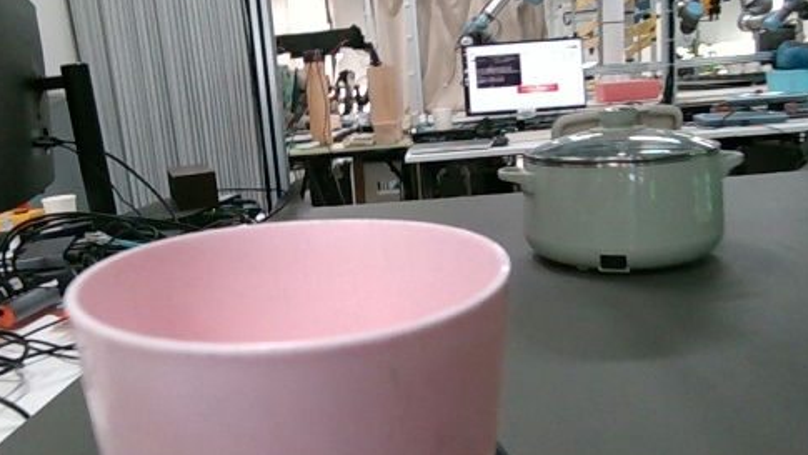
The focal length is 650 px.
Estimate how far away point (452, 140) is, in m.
2.791
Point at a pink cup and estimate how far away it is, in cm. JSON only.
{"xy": [290, 379], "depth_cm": 7.6}
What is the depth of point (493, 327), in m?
0.094
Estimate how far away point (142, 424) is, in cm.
8.3
